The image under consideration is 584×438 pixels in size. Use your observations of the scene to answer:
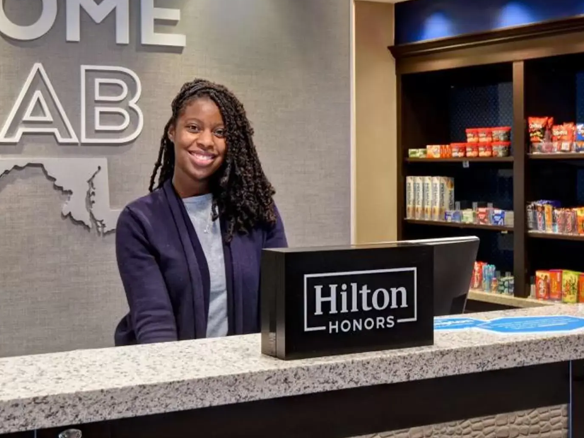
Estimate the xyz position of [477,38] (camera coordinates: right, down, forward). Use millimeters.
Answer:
(1208, -1188, 6551)

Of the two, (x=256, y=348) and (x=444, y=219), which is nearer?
(x=256, y=348)

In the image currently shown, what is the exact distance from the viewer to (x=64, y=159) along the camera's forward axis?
4.23m

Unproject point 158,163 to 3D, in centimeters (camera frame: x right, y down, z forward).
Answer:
(-37, -15, 269)

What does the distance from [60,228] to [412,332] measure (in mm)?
2827

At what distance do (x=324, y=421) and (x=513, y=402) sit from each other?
42 cm

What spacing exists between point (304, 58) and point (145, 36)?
2.97ft

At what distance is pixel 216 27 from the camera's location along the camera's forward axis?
4674 millimetres

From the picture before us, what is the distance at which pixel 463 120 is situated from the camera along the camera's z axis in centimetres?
743

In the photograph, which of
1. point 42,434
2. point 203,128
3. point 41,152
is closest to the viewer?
point 42,434

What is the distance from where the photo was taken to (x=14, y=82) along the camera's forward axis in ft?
13.5

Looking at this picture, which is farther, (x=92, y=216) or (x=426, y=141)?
(x=426, y=141)

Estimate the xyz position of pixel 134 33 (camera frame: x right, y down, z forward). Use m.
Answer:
(-0.72, -0.85, 4.43)

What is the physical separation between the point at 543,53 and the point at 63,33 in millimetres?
3146

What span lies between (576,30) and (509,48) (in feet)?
1.68

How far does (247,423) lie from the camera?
1483 millimetres

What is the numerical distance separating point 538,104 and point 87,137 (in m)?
3.24

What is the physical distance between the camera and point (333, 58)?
5079 millimetres

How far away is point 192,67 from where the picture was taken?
461cm

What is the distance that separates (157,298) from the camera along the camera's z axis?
7.20 feet

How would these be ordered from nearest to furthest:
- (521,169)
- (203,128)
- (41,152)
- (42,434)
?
(42,434)
(203,128)
(41,152)
(521,169)

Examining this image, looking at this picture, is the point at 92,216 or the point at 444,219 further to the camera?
the point at 444,219

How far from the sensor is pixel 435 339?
179cm
